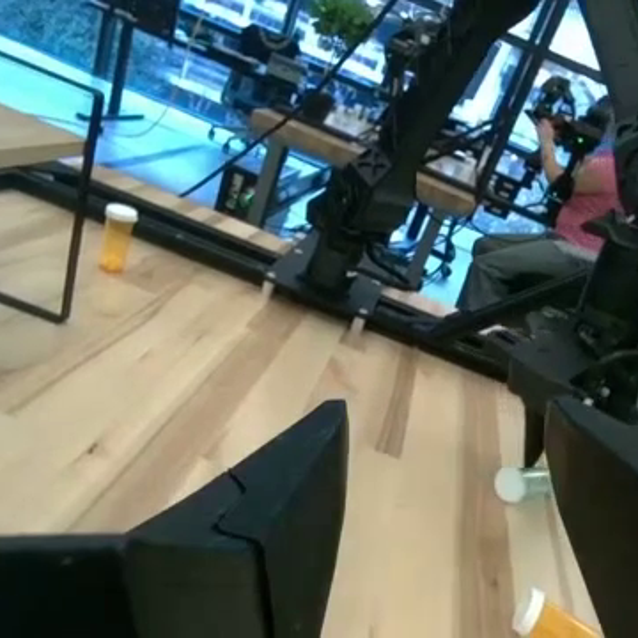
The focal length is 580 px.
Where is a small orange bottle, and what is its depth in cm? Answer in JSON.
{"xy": [123, 215], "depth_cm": 52.6}
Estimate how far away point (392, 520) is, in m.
0.390
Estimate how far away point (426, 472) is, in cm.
45.3
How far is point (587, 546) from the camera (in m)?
0.088
